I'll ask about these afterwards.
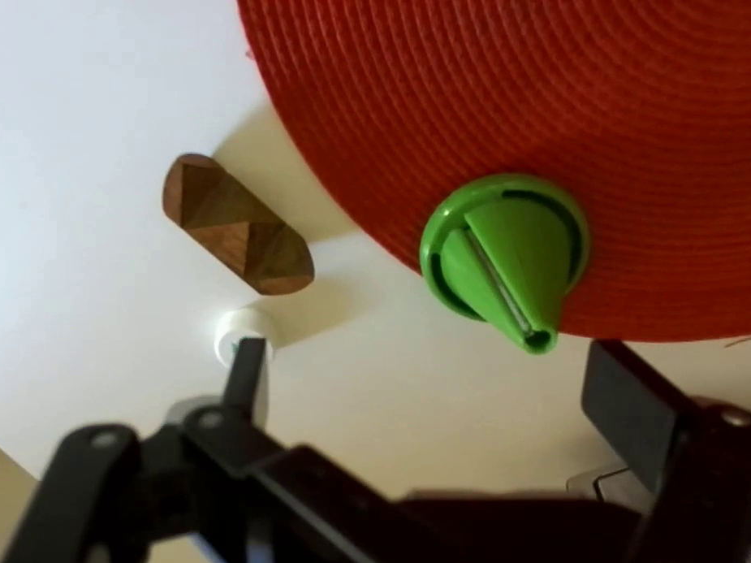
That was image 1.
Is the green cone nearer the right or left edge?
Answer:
Right
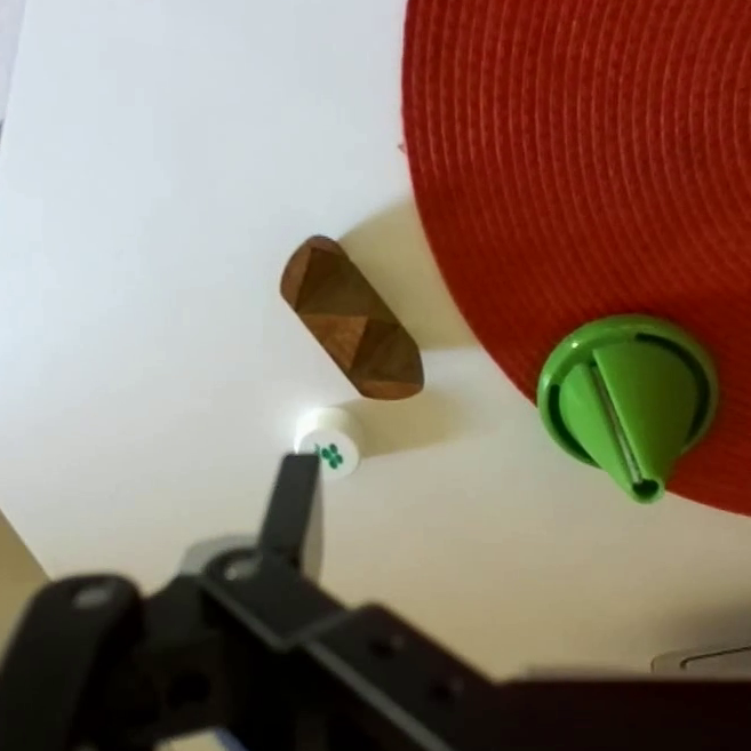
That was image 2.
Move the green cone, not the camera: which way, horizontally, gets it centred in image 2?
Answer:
Left
